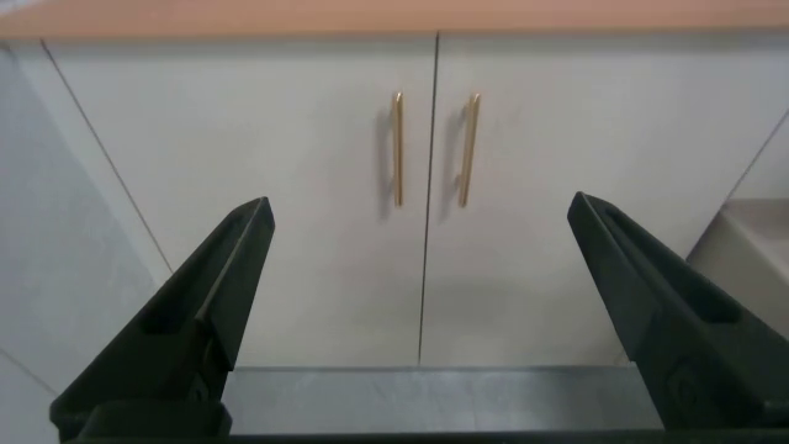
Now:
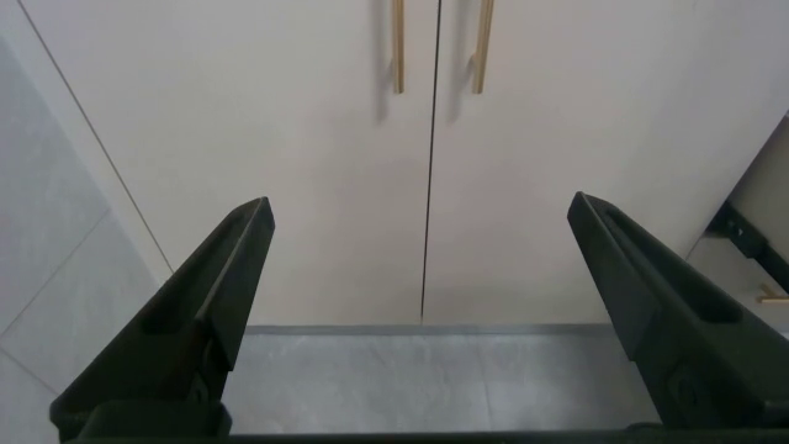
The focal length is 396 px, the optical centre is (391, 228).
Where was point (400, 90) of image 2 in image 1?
[399, 203]
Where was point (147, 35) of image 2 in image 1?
[194, 161]
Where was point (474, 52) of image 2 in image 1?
[459, 173]
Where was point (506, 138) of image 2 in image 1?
[488, 231]
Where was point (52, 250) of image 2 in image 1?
[112, 325]
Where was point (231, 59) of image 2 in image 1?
[261, 178]
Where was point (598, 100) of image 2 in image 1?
[564, 204]
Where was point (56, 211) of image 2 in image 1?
[114, 291]
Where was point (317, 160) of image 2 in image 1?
[330, 246]
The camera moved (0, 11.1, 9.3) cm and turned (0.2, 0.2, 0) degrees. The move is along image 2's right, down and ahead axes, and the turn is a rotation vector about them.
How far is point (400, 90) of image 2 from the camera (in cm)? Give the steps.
Match in image 1: (399, 203)
Lens distortion: small
Without the rotation = (399, 203) rotated by (-0.2, -0.2, 0) degrees = (398, 204)
Shift in y = 204 − 90 = 114 px
Pixels from centre = 204 − 228 = -24 px
Depth = (focal length × move down − pixels from centre × move ahead) / shift = (396 × 11.1 − (-24) × 9.3) / 114 = (4395.6 − (-223.2)) / 114 = 4618.8 / 114 = 40.5 cm
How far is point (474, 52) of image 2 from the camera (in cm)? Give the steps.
Match in image 1: (459, 173)
Lens distortion: small
Without the rotation = (459, 173) rotated by (-0.2, -0.2, 0) degrees = (458, 174)
Shift in y = 174 − 52 = 122 px
Pixels from centre = 174 − 228 = -54 px
Depth = (focal length × move down − pixels from centre × move ahead) / shift = (396 × 11.1 − (-54) × 9.3) / 122 = (4395.6 − (-502.2)) / 122 = 4897.8 / 122 = 40.1 cm
